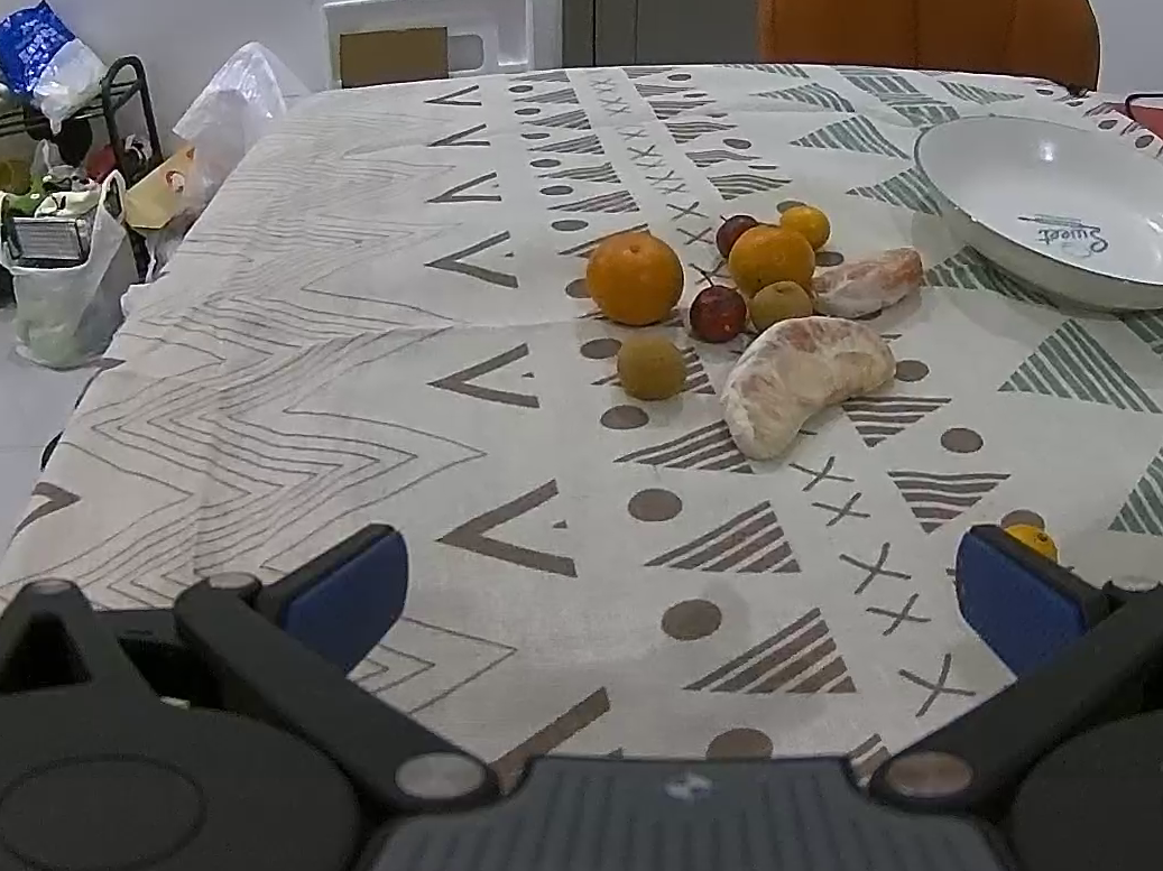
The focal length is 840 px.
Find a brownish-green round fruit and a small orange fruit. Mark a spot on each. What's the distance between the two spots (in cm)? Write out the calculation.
Brownish-green round fruit: pixel (653, 371), depth ≈ 32.5 cm
Small orange fruit: pixel (635, 270), depth ≈ 35.5 cm
Gap across the image ≈ 4.3 cm
Depth gap = 35.5 - 32.5 = 3.0 cm
Total distance = √(gap across the image² + depth gap²) = √(4.3² + 3.0²) = 5.2 cm
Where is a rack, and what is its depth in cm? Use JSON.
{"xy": [123, 83], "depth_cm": 155.0}
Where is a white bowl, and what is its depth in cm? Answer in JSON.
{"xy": [1071, 210], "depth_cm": 48.3}
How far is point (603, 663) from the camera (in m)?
0.232
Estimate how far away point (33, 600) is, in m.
0.069
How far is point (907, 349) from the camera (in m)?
0.368
